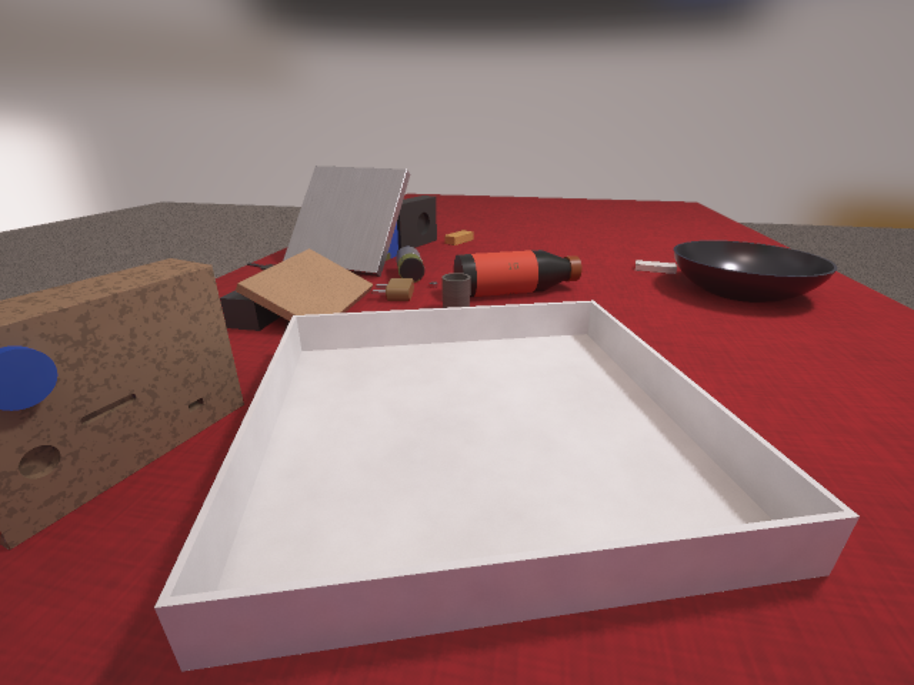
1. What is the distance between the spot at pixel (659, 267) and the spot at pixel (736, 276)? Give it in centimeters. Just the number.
14.8
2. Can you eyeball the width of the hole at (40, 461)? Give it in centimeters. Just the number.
1.6
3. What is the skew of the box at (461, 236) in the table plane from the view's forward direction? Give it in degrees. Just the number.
37
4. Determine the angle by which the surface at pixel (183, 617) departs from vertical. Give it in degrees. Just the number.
0
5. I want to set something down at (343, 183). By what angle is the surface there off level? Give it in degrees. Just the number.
51
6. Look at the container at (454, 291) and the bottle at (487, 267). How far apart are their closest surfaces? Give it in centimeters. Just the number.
0.6
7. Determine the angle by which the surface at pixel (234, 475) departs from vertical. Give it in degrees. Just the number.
0
